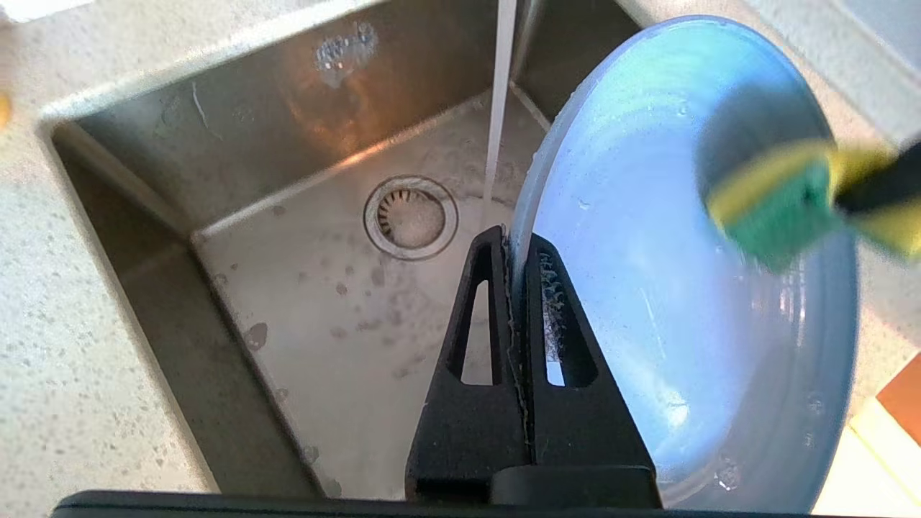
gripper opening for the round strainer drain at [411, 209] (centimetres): 11.1
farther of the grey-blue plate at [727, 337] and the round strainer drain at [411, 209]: round strainer drain
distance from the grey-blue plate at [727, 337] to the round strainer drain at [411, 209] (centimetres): 40.3
